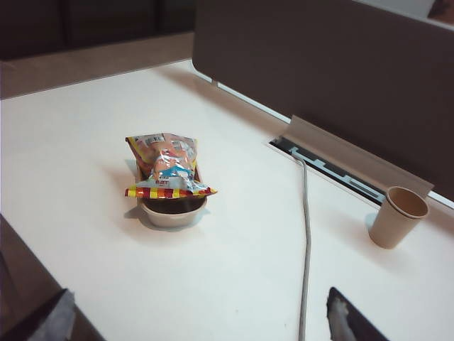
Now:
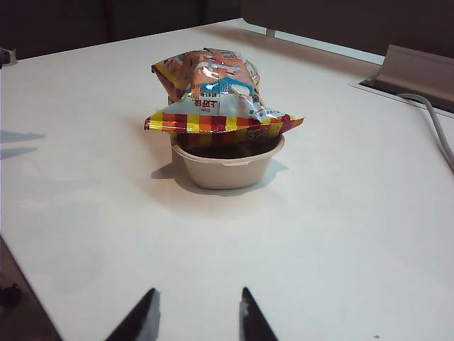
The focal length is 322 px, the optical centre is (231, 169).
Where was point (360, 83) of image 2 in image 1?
[270, 142]
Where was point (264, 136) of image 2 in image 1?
[195, 198]
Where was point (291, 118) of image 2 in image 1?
[211, 191]
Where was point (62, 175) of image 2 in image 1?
[64, 214]
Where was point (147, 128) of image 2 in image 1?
[126, 195]
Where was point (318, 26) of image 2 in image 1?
[249, 88]
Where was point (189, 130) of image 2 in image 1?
[151, 196]
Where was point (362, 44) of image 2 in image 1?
[278, 108]
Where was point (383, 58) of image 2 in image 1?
[290, 120]
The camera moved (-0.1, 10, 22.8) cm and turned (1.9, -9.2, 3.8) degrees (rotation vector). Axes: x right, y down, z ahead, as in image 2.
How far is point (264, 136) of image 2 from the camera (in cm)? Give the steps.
In image 1: (195, 198)
Lens distortion: small
Corrected for the turn = (195, 198) rotated by (-1.9, 9.2, -3.8) degrees = (249, 209)
Shift in y = 209 - 136 = 73 px
Pixels from centre = 209 - 169 = 40 px
Depth = (focal length * move down - pixels from centre * move ahead) / shift = (322 * 10 - 40 * 22.8) / 73 = (3220 - 912) / 73 = 2308 / 73 = 31.6 cm
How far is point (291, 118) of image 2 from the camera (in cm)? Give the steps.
In image 1: (211, 191)
Lens distortion: small
Corrected for the turn = (211, 191) rotated by (-1.9, 9.2, -3.8) degrees = (265, 201)
Shift in y = 201 - 118 = 83 px
Pixels from centre = 201 - 169 = 32 px
Depth = (focal length * move down - pixels from centre * move ahead) / shift = (322 * 10 - 32 * 22.8) / 83 = (3220 - 729.6) / 83 = 2490.4 / 83 = 30.0 cm
